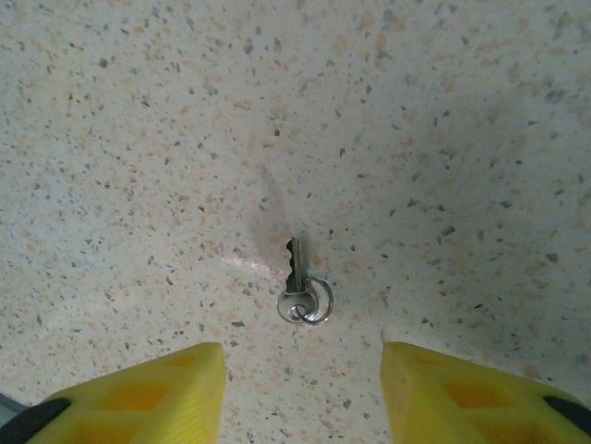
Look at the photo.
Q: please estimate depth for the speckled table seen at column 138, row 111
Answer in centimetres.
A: about 13.3 centimetres
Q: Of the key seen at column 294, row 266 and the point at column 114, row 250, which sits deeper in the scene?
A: the point at column 114, row 250
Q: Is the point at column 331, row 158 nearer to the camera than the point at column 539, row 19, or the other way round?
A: the point at column 539, row 19
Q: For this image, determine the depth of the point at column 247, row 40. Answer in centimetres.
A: about 11.1 centimetres
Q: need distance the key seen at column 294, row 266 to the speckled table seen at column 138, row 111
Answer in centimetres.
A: about 8.2 centimetres
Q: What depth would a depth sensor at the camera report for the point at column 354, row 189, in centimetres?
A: about 10.9 centimetres
